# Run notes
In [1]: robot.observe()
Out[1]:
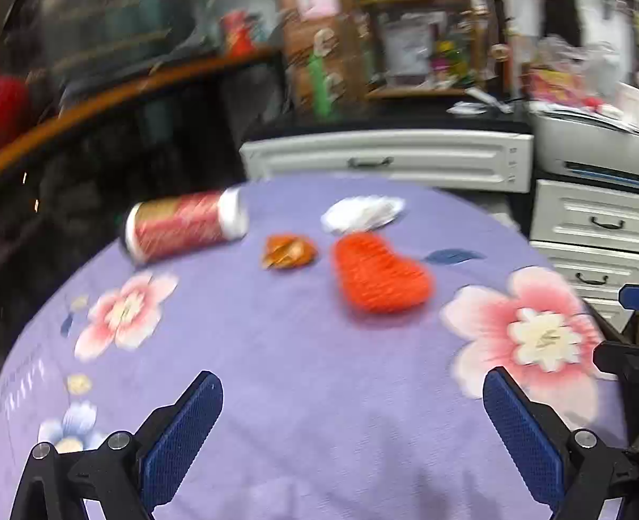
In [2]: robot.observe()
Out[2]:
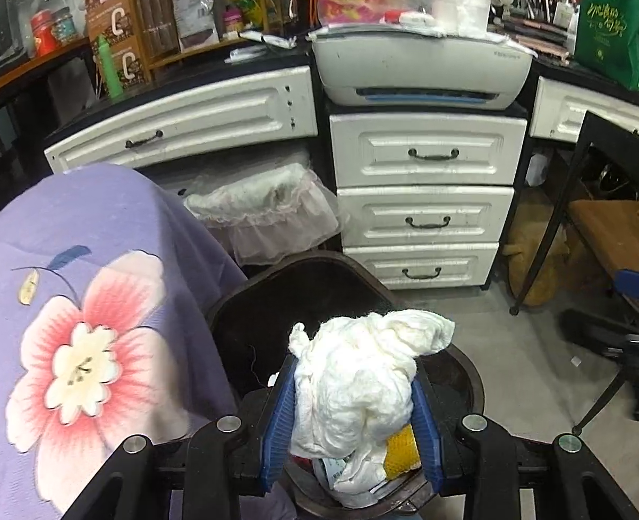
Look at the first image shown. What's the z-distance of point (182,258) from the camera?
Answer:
Around 42.8 cm
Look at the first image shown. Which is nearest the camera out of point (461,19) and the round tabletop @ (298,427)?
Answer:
The round tabletop @ (298,427)
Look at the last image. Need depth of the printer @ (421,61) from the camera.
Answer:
Around 47.1 cm
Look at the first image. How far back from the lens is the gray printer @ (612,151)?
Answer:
Around 46.4 cm
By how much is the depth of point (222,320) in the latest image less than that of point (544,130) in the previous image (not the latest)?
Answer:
16.2 cm
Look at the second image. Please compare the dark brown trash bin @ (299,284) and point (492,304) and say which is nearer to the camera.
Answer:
The dark brown trash bin @ (299,284)
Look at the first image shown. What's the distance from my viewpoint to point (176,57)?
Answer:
Around 73.4 cm
